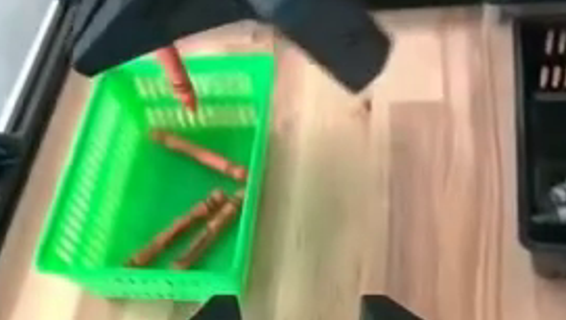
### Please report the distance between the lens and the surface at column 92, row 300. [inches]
Looks like 15.4 inches.

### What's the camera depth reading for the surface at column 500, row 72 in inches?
About 17.6 inches.

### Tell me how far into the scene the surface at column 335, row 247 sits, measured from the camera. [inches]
It's 15.2 inches away.

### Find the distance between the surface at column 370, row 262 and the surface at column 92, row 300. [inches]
roughly 6.5 inches

